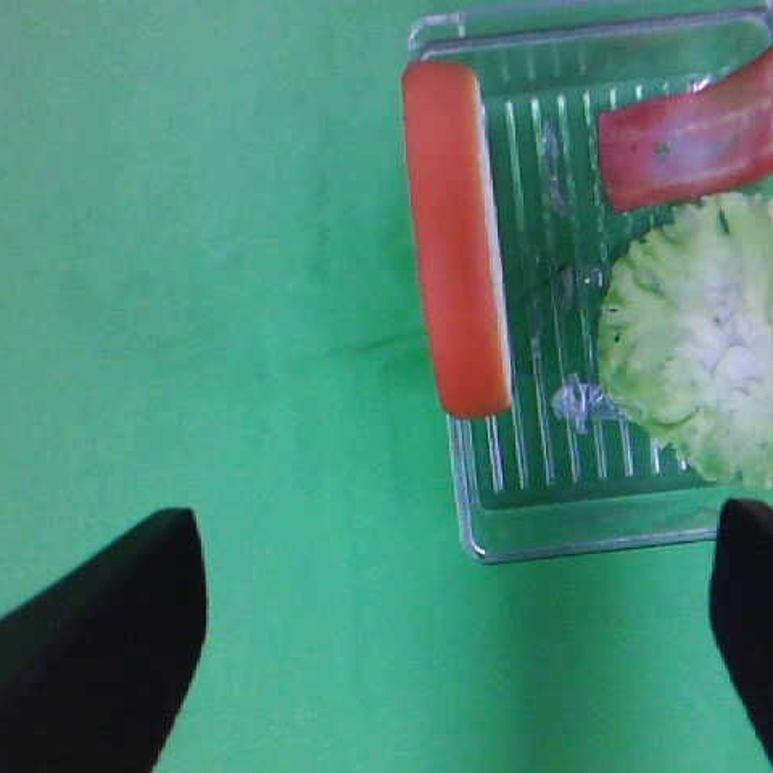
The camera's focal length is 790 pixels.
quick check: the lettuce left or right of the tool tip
right
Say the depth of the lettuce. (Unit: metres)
0.324 m
